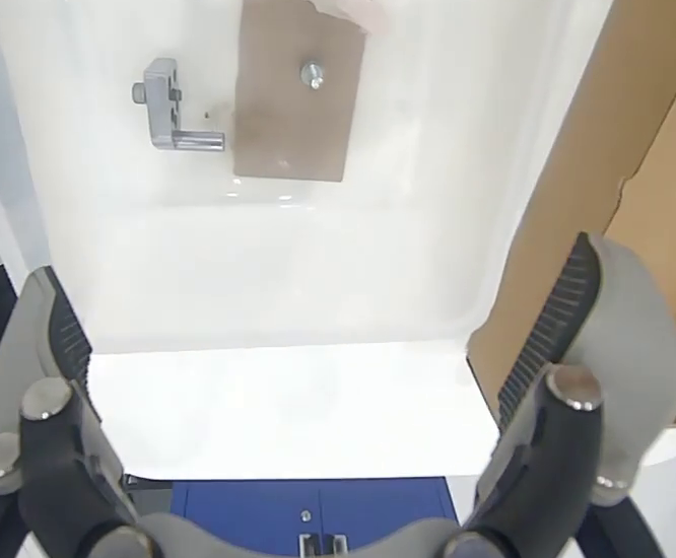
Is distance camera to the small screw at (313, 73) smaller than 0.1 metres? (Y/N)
N
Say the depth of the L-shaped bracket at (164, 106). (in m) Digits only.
0.223
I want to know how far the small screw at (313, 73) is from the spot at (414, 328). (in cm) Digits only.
20.5
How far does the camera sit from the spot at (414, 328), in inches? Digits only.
14.5
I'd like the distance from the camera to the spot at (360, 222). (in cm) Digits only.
30.0
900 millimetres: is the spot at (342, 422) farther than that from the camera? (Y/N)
N
